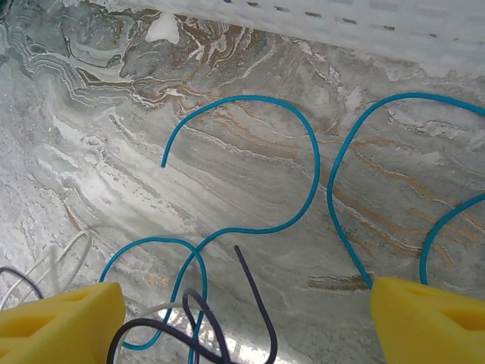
The side of the gripper that the small white scrap located at x=164, y=28 is on is the left.
To line up on the small white scrap located at x=164, y=28, the camera view shows the gripper should go up.
To face the white basket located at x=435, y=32 head-on, the arm should shift in its camera frame up.
For alignment with the white basket, the direction of travel is right.
To be level with the white basket, the gripper must still advance 5 cm.
